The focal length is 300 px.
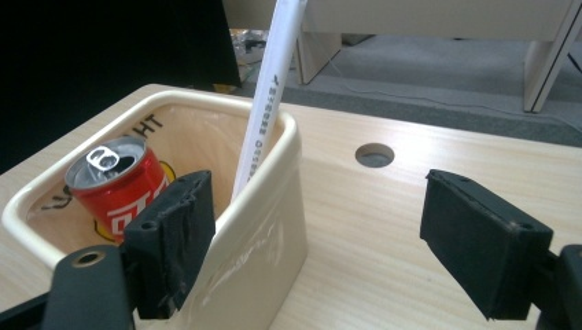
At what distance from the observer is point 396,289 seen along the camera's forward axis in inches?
10.43

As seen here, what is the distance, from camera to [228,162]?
0.298 metres

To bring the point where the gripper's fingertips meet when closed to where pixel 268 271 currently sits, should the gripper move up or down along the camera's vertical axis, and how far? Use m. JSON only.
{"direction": "down", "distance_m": 0.073}

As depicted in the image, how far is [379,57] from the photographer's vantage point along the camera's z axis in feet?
6.683

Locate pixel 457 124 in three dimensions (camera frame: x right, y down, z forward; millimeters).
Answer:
(791, -191, 1404)

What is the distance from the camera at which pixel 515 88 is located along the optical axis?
5.055 feet

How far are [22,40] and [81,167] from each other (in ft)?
3.809

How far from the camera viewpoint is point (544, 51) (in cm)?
131.9

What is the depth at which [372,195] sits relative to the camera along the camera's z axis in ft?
1.137

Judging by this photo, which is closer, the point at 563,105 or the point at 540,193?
the point at 540,193

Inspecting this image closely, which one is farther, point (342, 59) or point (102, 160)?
point (342, 59)

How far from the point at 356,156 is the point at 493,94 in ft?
5.021

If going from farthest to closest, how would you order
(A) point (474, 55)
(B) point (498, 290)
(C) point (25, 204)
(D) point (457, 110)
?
(A) point (474, 55) > (D) point (457, 110) > (C) point (25, 204) > (B) point (498, 290)

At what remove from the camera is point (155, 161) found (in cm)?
21.5

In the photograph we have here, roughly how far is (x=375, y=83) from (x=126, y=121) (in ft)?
5.683

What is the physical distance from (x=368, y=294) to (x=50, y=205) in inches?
10.37

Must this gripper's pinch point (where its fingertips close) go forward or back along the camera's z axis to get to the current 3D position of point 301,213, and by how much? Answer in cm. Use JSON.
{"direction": "forward", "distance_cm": 14.7}

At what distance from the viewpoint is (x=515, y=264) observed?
2.43 inches

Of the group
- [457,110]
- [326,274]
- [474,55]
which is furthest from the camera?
[474,55]

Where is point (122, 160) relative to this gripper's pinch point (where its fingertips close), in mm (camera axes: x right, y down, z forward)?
(-126, -10, 94)

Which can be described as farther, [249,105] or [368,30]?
[368,30]

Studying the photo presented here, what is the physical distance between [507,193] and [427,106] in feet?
4.425

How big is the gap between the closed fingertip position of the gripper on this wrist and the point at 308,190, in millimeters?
257

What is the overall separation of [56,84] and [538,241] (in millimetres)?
1415

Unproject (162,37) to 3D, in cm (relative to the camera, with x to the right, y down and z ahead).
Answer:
(-61.5, -61.0, 142.7)

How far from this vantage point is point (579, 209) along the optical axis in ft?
0.970

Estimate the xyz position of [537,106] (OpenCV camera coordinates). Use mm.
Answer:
(1133, -267, 1359)
